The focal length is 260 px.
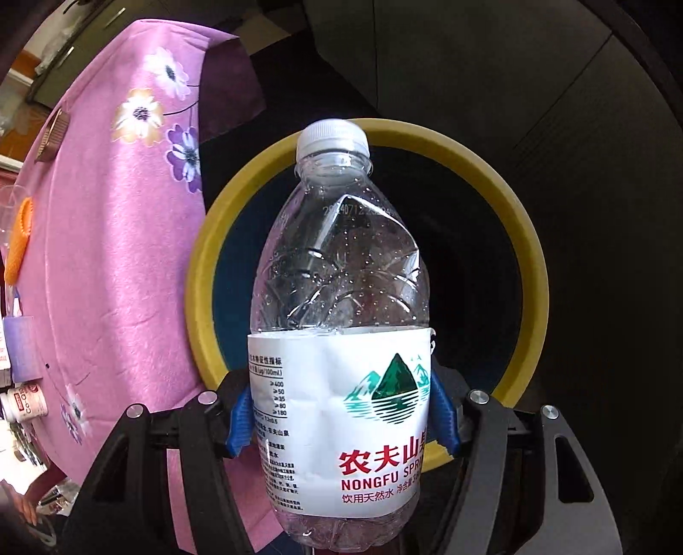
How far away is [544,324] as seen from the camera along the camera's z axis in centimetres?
14.1

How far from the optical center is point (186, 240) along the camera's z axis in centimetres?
19.8

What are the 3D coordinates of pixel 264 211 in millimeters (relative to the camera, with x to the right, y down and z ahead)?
(-54, -51, 184)

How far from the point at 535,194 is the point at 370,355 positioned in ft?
1.393

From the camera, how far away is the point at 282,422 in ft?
0.243

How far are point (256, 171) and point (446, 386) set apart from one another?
164 mm

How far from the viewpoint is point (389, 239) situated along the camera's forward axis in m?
0.102

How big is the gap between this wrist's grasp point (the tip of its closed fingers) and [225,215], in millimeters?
120

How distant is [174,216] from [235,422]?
0.601ft

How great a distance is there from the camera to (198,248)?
167 millimetres

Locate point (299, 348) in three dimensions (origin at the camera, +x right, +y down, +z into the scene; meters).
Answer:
(-0.012, 0.020, 0.078)

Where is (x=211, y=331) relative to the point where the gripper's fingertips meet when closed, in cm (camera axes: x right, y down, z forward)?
(-9.7, 0.1, 5.0)

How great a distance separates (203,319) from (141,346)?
0.053 meters

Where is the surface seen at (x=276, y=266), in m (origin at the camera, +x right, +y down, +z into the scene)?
(-0.024, -0.006, 0.102)

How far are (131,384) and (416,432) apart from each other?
172 mm

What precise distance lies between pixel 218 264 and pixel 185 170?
0.373 feet

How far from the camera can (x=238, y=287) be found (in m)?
0.206

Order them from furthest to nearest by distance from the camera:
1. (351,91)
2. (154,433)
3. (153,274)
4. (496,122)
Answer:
1. (351,91)
2. (496,122)
3. (153,274)
4. (154,433)

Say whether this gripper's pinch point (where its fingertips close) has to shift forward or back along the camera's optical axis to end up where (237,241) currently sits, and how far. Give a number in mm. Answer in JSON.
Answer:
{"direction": "forward", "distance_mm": 58}

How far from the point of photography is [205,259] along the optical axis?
17.0 centimetres

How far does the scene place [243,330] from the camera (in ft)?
0.695

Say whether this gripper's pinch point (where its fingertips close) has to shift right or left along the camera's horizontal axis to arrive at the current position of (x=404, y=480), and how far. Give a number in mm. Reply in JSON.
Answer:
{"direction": "right", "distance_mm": 24}

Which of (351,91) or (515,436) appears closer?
(515,436)

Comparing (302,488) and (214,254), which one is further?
(214,254)

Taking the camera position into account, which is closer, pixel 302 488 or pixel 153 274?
pixel 302 488

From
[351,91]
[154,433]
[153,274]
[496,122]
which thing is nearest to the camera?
[154,433]

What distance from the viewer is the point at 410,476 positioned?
0.078 meters
